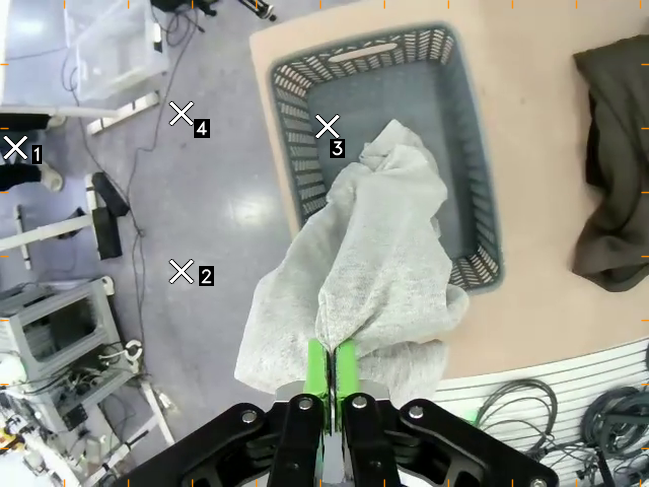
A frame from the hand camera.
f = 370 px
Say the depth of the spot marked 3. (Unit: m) 0.51
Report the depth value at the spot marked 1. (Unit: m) 1.90
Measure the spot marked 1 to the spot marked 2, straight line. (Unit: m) 1.74
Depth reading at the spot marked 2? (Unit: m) 1.70
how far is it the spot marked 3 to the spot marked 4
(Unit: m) 1.28
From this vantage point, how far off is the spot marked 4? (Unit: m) 1.51
